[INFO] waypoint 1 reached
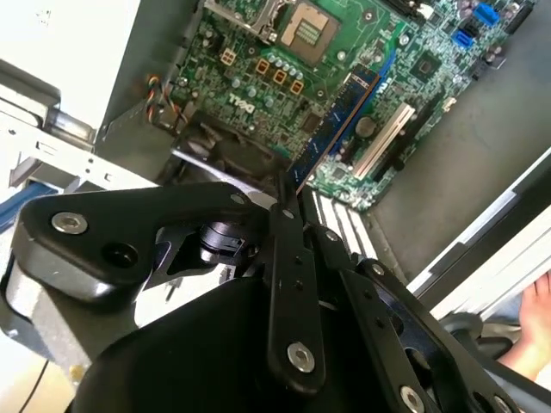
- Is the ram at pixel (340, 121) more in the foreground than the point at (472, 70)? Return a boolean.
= true
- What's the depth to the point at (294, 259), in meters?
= 0.092
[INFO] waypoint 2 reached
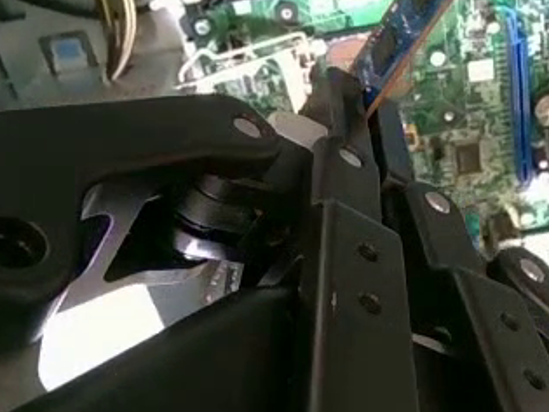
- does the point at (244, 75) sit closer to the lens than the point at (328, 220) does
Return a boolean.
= false
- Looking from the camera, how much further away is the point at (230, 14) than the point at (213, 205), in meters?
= 0.232
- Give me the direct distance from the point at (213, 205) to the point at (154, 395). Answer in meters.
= 0.046
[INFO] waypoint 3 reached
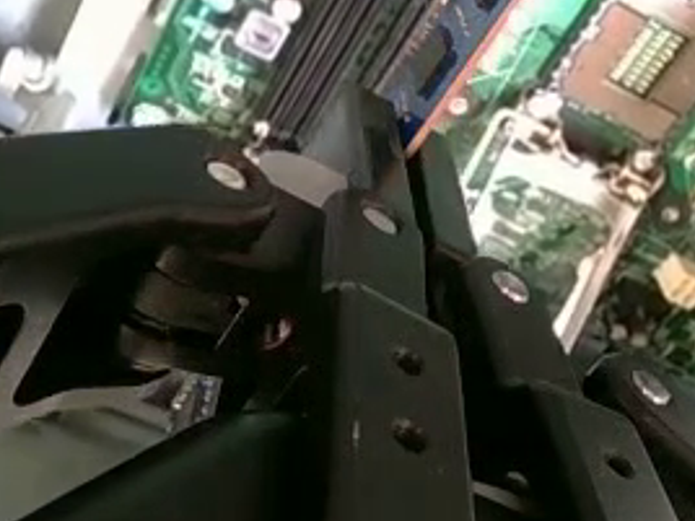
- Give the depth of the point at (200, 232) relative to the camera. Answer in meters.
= 0.105
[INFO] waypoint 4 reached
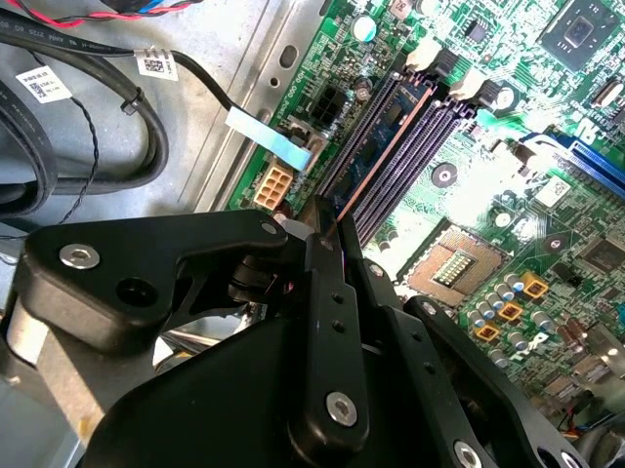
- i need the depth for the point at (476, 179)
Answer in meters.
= 0.179
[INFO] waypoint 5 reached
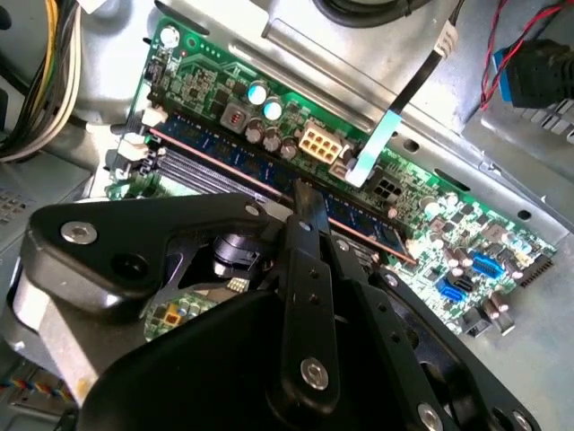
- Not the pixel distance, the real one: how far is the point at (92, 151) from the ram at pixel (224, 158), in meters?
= 0.086
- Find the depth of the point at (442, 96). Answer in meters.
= 0.177
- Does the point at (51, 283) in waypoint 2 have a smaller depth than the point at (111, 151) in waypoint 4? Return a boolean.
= true
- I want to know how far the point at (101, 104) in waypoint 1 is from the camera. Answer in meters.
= 0.188
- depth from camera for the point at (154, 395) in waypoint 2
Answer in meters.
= 0.068
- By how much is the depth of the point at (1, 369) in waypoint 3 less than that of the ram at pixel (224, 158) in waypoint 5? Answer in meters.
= 0.059
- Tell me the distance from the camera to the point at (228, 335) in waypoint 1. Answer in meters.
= 0.069
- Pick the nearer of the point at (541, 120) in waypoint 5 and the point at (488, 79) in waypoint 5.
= point at (541, 120) in waypoint 5
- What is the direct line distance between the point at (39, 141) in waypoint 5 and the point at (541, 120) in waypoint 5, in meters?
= 0.217
